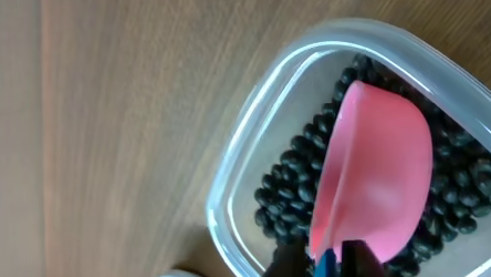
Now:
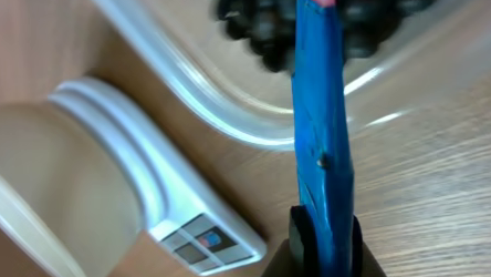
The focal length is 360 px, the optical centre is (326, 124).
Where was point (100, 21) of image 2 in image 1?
[195, 231]
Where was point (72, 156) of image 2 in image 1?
out of view
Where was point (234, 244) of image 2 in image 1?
out of view
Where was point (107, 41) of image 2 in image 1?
[198, 245]
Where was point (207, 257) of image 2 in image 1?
out of view
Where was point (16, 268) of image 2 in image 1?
out of view
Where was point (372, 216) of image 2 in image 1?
out of view
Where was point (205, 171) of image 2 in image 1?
out of view
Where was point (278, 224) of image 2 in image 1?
out of view
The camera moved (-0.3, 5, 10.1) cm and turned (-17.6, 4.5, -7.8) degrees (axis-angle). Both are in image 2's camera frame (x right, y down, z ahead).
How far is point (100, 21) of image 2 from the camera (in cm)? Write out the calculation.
Match in image 1: (195, 231)
Lens distortion: small
Without the rotation = (195, 231) rotated by (17.6, -4.5, 7.8) degrees = (161, 99)
Parallax in y = 99 - 21 = 78 px
Pixels from centre = 99 - 124 = -25 px
Depth = (focal length · move down - pixels from centre · move ahead) / parallax = (360 · 5 - (-25) · 10.1) / 78 = (1800 - (-252.5)) / 78 = 2052.5 / 78 = 26.3 cm
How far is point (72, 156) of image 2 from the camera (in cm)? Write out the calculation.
Match in image 1: out of view, so can't triangulate
Depth ≈ 24.3 cm
